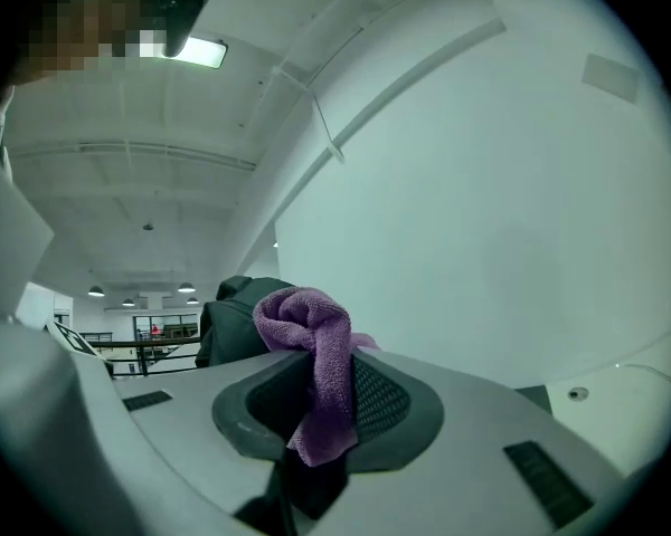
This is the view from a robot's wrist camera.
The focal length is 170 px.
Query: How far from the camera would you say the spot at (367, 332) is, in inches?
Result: 31.8 inches
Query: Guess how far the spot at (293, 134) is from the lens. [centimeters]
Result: 134.8 centimeters
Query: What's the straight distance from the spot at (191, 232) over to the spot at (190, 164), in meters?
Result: 1.667 meters
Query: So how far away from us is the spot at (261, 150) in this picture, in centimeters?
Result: 194.7 centimeters
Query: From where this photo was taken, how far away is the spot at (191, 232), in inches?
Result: 115.1 inches
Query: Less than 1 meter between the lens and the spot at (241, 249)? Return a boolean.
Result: false
